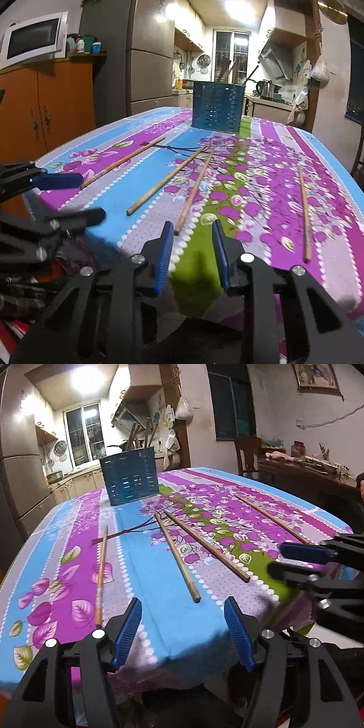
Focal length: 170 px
### Seen from the camera, which is farther off, the fridge located at (x=150, y=56) or the holder located at (x=217, y=109)?
the fridge

### From the camera, how far is point (x=69, y=93)?
73.4 centimetres

### Quick one: point (x=239, y=215) nearer the lens than point (x=190, y=310)?
no

### Under 20 centimetres from the camera, point (x=95, y=214)?
yes

### I'd like the distance from the camera to point (x=234, y=231).
16.6 centimetres

